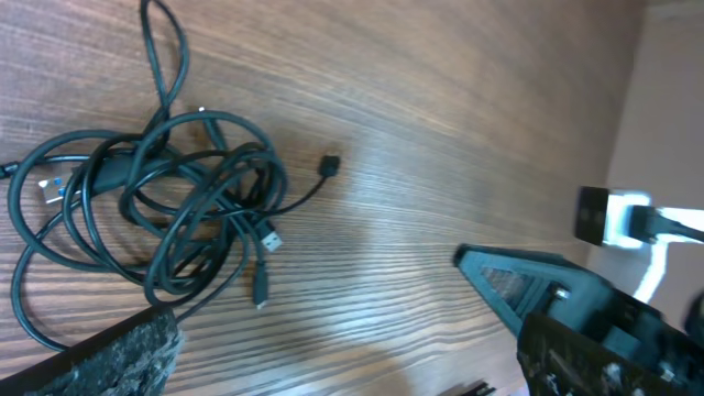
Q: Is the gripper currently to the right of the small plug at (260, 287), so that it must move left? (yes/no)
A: Yes
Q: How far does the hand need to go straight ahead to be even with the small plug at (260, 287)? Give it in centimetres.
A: 13.3 cm
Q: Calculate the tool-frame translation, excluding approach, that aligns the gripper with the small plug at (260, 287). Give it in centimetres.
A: Left 6.6 cm, down 9.9 cm
